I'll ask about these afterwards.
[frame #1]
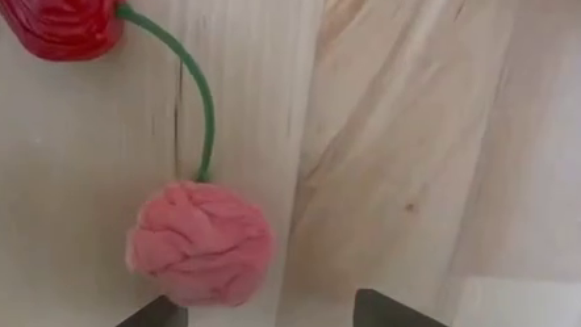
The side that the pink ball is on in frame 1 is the left.
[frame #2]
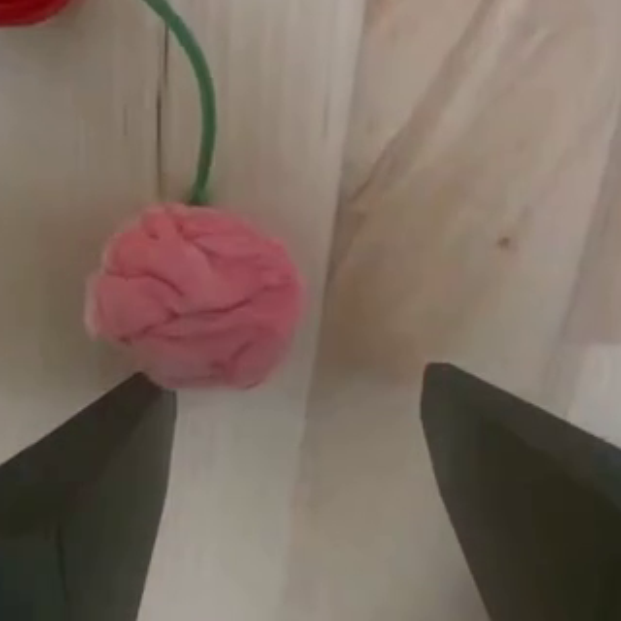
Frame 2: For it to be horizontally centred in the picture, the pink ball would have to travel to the right.
